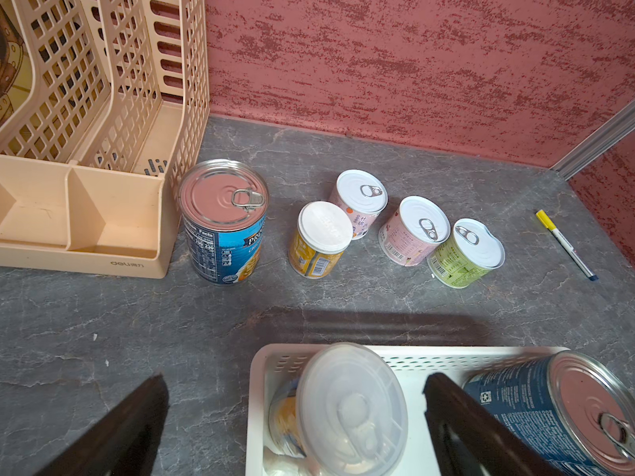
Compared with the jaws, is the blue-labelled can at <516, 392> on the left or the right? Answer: Should be right.
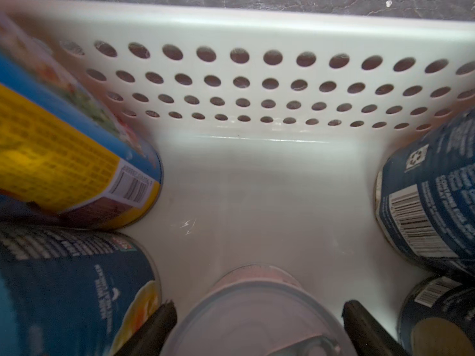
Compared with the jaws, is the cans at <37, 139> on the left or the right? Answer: Should be left.
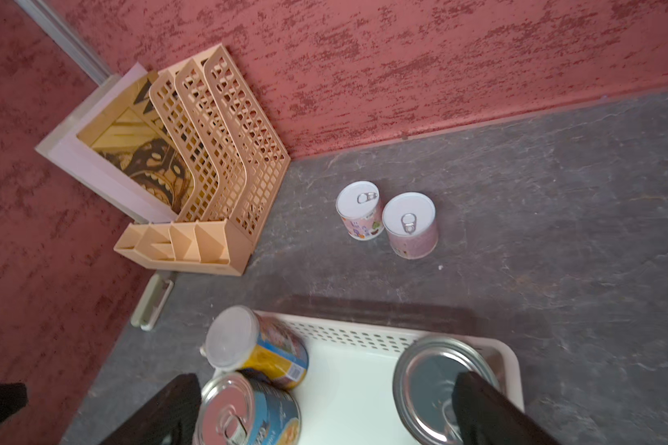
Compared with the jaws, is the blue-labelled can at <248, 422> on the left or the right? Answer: Should be left.
